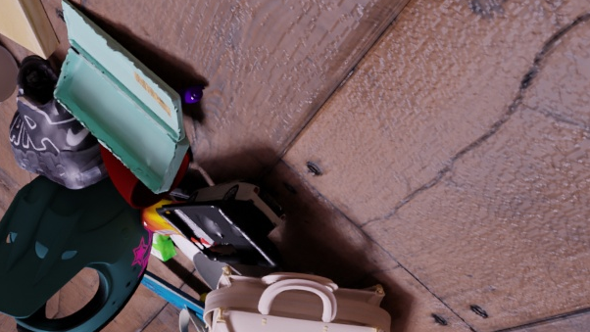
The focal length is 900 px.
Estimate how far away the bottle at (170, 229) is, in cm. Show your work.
Edge pixels: (142, 222), (215, 243)
Actual size ≈ 9.3 cm
Size in the image = √((215 − 142)² + (243 − 222)²) = 76 px
Distance = focal length × actual size / size in the image = 900 × 9.3 / 76 = 110.1 cm
